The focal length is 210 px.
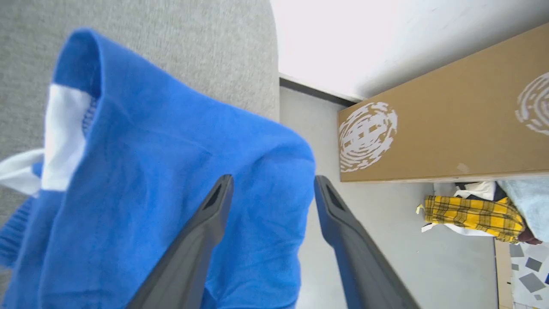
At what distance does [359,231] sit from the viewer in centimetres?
7.1

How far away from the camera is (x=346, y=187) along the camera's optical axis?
0.694m

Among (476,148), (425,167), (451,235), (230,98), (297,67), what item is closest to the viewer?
(230,98)

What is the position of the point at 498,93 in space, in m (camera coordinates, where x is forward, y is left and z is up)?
(0.357, -0.403, 0.107)

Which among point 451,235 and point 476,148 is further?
point 451,235

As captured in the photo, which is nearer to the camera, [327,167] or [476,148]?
[476,148]

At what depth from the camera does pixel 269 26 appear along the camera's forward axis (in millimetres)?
215

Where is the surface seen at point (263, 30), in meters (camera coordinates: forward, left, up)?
(0.205, 0.010, 0.121)

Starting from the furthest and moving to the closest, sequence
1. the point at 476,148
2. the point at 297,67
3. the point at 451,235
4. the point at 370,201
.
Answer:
the point at 451,235
the point at 370,201
the point at 297,67
the point at 476,148

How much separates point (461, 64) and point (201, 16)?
0.513 m

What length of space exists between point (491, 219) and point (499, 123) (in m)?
0.522

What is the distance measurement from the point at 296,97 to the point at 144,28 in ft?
1.868

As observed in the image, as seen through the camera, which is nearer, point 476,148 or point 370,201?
point 476,148

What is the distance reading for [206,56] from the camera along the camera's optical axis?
167 mm

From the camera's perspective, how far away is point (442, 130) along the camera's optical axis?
435 mm

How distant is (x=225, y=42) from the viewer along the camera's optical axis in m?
0.178

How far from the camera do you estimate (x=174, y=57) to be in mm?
154

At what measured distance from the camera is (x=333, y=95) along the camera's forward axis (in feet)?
2.483

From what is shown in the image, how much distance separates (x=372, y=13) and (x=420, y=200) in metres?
0.766

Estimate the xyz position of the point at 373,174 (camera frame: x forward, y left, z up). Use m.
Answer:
(0.582, -0.277, -0.058)

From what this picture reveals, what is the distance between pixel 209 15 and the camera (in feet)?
0.573

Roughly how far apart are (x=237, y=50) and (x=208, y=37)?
2.6cm

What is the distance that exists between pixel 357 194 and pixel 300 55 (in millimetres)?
477
